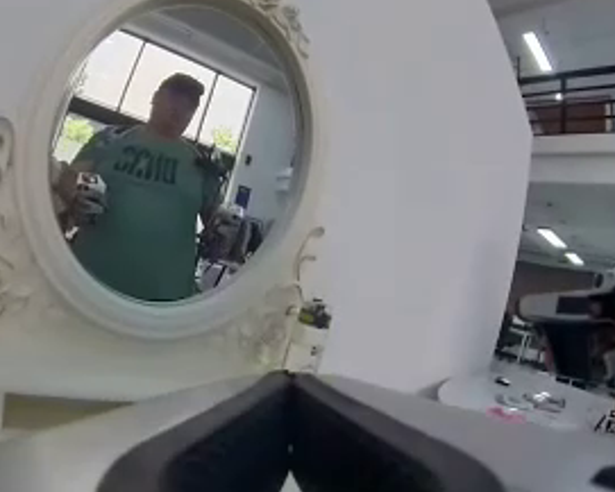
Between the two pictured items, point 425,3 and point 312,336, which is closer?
point 312,336

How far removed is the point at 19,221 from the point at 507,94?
180.8 cm

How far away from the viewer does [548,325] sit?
13.34 inches

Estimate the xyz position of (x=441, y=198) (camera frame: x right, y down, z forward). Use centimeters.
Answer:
(43.9, -15.0, 107.6)

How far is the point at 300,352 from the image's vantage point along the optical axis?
60.9 cm

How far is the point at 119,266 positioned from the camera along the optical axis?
53.5cm

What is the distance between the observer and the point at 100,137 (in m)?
0.486

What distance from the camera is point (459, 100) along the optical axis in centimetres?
109.2

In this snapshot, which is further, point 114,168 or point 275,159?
point 275,159

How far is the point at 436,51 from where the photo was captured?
3.204 feet

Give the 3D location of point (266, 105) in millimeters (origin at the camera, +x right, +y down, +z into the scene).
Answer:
(-81, -282, 645)

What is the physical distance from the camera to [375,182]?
86.0 cm

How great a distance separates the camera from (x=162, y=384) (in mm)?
522

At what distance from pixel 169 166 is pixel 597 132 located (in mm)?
4077

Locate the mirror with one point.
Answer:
(162, 159)

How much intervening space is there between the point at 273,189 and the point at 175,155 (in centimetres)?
20.7

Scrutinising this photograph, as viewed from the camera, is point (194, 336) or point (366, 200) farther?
point (366, 200)

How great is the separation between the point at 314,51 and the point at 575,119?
3.803 metres
